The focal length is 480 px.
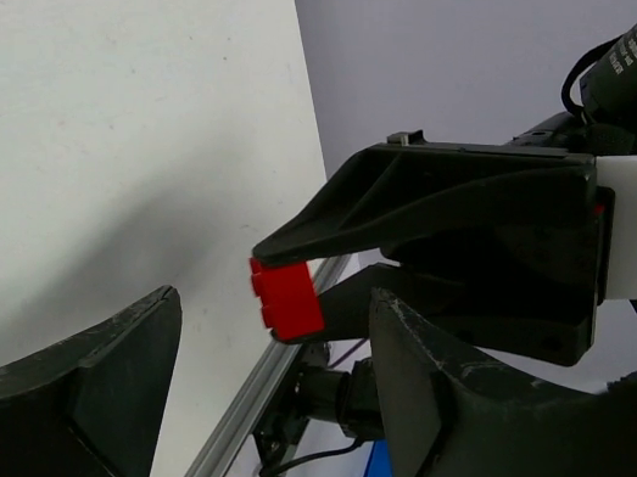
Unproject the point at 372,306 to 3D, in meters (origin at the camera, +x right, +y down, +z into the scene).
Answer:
(0.016, 0.020, 0.141)

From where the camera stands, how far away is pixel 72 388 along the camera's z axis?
0.07 meters

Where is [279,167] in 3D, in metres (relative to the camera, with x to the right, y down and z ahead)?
(-0.046, -0.083, 0.558)

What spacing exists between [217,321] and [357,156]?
27.3cm

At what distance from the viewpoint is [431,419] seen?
0.266 feet

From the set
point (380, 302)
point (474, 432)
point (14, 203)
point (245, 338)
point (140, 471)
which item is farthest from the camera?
point (245, 338)

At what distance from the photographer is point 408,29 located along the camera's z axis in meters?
0.62

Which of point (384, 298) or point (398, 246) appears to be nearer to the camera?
point (384, 298)

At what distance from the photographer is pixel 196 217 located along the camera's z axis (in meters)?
0.41

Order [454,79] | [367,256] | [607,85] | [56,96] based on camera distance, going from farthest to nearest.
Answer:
[367,256], [454,79], [56,96], [607,85]

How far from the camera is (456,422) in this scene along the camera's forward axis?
7.0 cm

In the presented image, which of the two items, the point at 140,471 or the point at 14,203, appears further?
the point at 14,203

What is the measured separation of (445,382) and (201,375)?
14.88 inches

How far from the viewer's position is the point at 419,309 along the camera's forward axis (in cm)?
20.2

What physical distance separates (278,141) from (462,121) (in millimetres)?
264

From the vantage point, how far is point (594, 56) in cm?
23.6

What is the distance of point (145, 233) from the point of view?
35.2cm

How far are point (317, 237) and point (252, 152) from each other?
1.091ft

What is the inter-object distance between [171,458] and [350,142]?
0.49m

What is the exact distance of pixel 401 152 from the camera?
0.20 m

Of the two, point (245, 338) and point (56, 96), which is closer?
point (56, 96)

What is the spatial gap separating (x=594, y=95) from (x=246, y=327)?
0.37 meters

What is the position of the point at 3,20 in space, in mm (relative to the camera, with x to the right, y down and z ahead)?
(-169, -118, 246)
